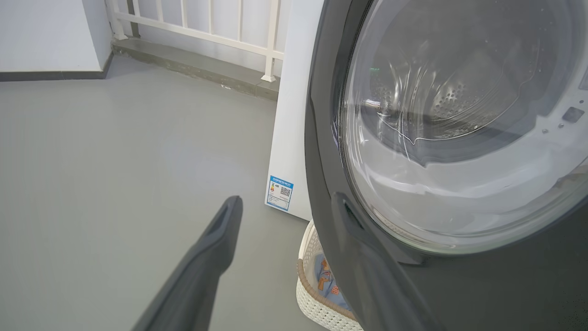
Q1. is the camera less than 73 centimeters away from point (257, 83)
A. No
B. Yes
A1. A

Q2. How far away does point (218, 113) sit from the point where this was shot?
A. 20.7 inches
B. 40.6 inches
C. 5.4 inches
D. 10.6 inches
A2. B

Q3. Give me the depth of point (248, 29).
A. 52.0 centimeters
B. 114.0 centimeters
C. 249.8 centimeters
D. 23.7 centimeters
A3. B

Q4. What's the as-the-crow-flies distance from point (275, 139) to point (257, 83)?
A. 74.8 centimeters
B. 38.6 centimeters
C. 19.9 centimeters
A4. A

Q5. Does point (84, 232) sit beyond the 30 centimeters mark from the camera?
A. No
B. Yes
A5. B

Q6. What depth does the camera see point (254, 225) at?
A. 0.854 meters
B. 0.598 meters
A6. B

